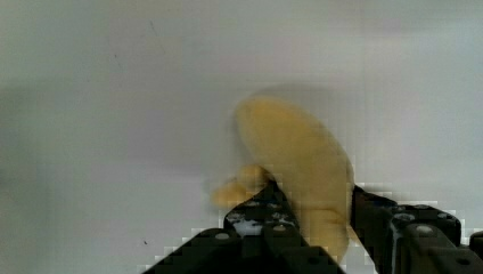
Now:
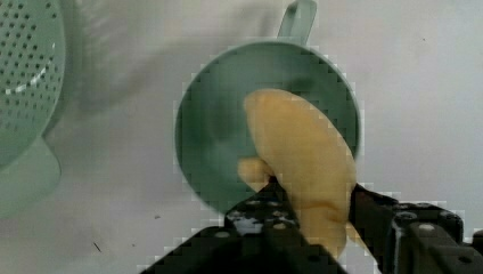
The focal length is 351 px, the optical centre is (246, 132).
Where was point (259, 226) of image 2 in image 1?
on the gripper
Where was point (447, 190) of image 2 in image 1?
out of view
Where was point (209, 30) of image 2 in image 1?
out of view
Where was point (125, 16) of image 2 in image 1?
out of view
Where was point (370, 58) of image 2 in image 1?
out of view
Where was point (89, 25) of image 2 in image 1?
out of view
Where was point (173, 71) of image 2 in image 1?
out of view
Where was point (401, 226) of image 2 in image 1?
on the gripper
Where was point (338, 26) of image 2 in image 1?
out of view
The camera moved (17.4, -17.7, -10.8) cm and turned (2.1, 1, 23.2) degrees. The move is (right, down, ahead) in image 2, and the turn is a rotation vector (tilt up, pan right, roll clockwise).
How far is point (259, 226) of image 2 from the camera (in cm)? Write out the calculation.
Same point in image 1: it moves with the camera, so can't triangulate
Depth: about 11.3 cm
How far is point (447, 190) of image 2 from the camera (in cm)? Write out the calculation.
Same point in image 1: out of view, so can't triangulate
Depth: about 27.2 cm
